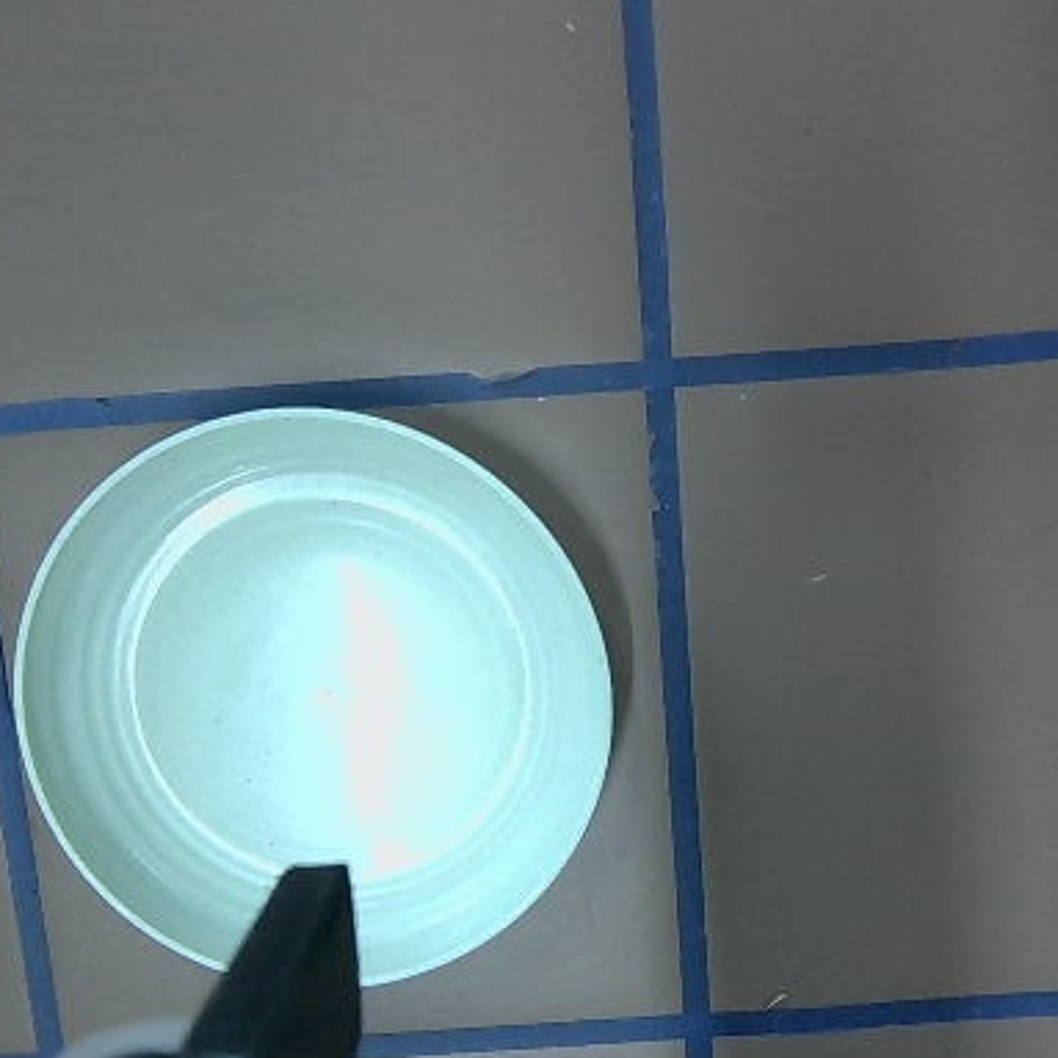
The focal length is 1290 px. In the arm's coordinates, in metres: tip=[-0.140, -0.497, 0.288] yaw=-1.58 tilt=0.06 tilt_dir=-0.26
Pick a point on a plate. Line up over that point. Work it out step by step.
Plate: pixel (310, 647)
Going straight down, the gripper lands at: (689, 567)
Offset right in the picture ≈ -0.131 m
Offset up in the picture ≈ -0.025 m
Picture right, in the arm's axes = (cos(yaw), sin(yaw)) = (cos(-1.58), sin(-1.58)) = (-0.009, -1.000)
Picture up, in the arm's axes = (-sin(yaw), cos(yaw)) = (1.000, -0.009)
Move = offset right × picture right + offset up × picture up = -0.131 × (-0.009, -1.000) + (-0.025) × (1.000, -0.009) = (-0.024, 0.131) m
Goal = tip + move = (-0.140, -0.497) + (-0.024, 0.131) = (-0.164, -0.366) m
Length of the move = √((-0.024)² + 0.131²) = 0.133 m
Lined up before moving (within 0.02 m)? 0.133 ≥ 0.02, so no
